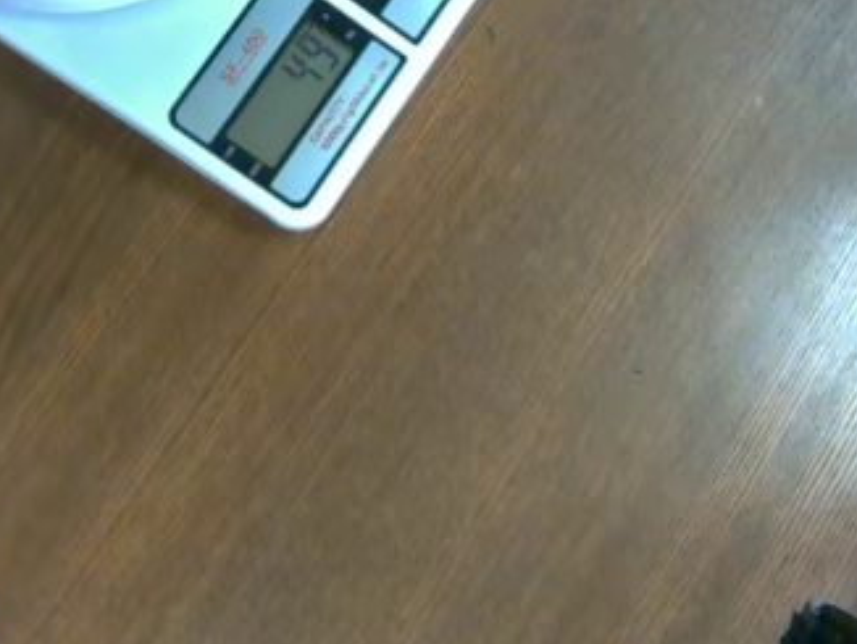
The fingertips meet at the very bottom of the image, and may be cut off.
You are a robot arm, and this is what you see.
Input: What is the Euclidean distance from the gripper fingertips to the white scale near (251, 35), in metres?
Output: 0.249 m.
